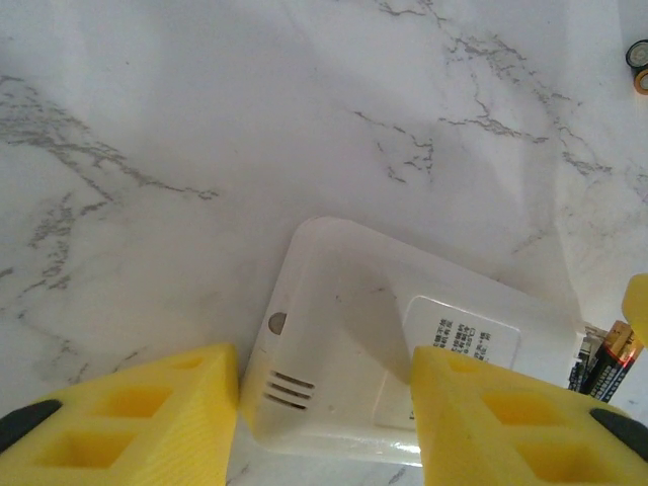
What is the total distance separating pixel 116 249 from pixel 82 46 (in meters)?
0.040

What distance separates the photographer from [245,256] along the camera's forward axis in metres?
0.092

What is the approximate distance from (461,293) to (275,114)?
0.063 metres

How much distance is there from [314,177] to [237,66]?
31 mm

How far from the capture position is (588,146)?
14.4cm

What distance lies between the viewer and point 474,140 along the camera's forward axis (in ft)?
0.393

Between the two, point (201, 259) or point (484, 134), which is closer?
point (201, 259)

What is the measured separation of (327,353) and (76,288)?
53mm

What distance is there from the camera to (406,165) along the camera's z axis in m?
0.110

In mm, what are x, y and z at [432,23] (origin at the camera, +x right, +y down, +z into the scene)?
(31, -61, 110)

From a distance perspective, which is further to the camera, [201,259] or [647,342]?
[647,342]

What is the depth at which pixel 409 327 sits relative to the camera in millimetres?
93

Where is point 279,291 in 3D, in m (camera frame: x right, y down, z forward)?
(-0.010, 0.012, 0.092)

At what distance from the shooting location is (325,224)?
9.3cm

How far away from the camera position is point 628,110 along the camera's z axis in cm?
15.3

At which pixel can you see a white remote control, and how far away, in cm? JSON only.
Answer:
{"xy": [354, 334], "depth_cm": 8.8}

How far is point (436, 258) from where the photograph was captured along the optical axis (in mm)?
101

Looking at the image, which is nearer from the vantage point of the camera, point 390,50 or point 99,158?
point 99,158
